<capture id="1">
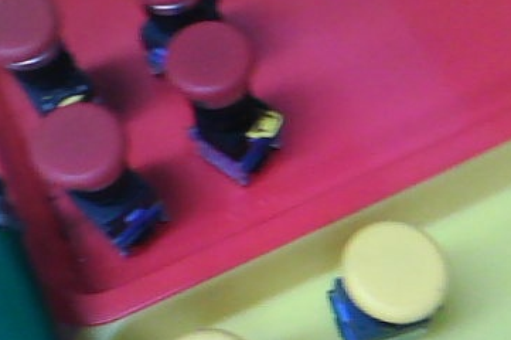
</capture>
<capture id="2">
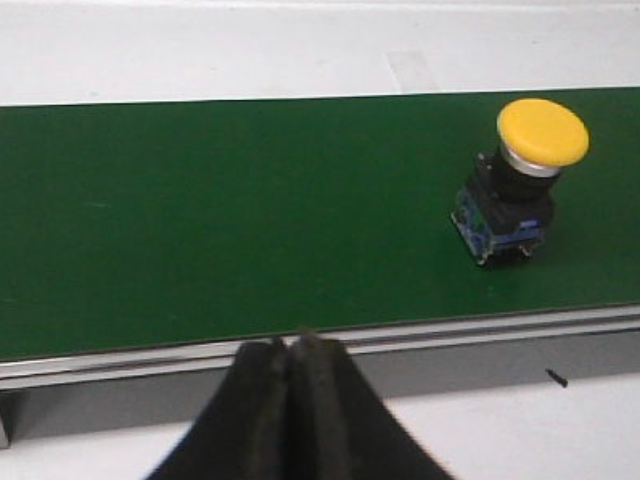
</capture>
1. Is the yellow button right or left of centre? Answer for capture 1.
Right.
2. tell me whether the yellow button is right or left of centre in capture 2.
Right.
